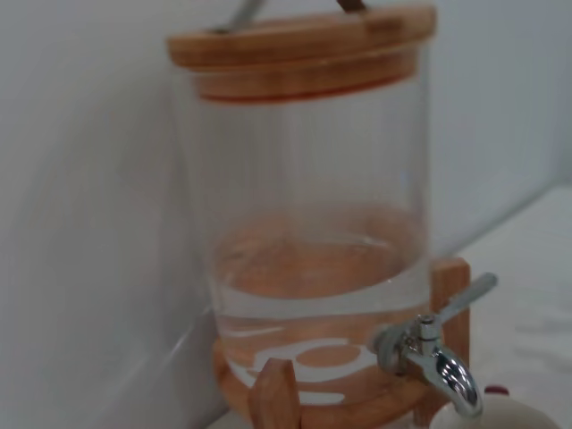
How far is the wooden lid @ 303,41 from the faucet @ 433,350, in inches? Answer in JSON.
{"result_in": 7.6}

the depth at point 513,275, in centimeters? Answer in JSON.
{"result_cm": 60.8}

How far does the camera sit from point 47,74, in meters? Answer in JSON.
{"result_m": 0.322}

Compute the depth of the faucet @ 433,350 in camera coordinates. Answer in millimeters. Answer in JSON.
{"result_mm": 328}

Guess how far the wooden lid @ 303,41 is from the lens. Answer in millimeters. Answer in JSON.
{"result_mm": 270}

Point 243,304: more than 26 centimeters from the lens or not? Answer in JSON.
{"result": true}

